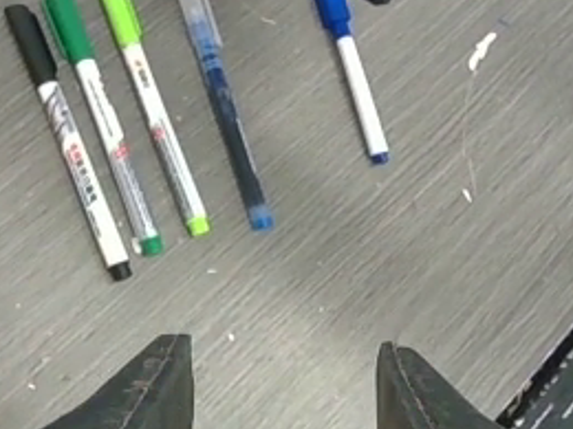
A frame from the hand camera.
Q: which is nearer, the point at x=441, y=170 or the point at x=20, y=377
(a) the point at x=20, y=377
(b) the point at x=441, y=170
A: a
Q: Tell me the distance from the viewpoint to the point at x=307, y=73.
(a) 47.0 centimetres
(b) 27.5 centimetres
A: a
Q: What's the depth of the point at x=303, y=405 in this frame?
(a) 29.2 centimetres
(b) 20.2 centimetres
(c) 60.6 centimetres
(d) 42.0 centimetres
A: d
Q: What distance separates the point at x=168, y=392 from the camera?
(a) 19.6 centimetres
(b) 11.8 centimetres
A: b
Q: Check whether the distance from the camera to the point at x=113, y=258 is below 30 centimetres.
(a) No
(b) Yes
A: a
